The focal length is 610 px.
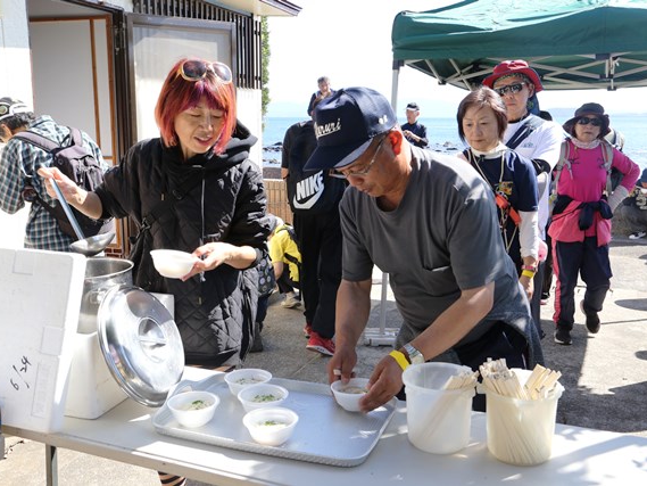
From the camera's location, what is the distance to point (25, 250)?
168 centimetres

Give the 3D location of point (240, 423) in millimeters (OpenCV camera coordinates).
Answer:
(-229, 499, 1678)

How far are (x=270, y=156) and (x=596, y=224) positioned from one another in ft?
108

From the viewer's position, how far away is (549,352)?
4.93 metres

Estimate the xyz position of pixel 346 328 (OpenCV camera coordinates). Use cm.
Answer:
(7, 28, 200)

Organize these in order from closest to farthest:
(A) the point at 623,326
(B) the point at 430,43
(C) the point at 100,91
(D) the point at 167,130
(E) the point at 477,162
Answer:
1. (D) the point at 167,130
2. (E) the point at 477,162
3. (B) the point at 430,43
4. (A) the point at 623,326
5. (C) the point at 100,91

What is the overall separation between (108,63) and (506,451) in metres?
5.69

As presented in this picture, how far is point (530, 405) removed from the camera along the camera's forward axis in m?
1.45

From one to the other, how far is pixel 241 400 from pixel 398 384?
444mm

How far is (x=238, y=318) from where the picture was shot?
2.25m

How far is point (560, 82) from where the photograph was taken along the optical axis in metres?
7.71

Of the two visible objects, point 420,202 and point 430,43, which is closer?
point 420,202

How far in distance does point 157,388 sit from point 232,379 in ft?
0.76

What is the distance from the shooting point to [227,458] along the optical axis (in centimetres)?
153

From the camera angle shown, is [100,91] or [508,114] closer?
[508,114]

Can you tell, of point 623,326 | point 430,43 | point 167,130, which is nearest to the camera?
point 167,130

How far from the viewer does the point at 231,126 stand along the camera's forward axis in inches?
84.8

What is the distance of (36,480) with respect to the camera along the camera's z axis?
2.93 metres

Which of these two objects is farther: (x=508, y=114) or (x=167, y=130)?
(x=508, y=114)

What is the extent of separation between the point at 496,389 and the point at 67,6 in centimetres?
670

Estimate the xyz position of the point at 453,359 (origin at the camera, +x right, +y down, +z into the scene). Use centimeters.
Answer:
(43, 39, 205)

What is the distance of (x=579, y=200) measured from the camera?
16.2ft

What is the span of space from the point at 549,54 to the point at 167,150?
309 centimetres
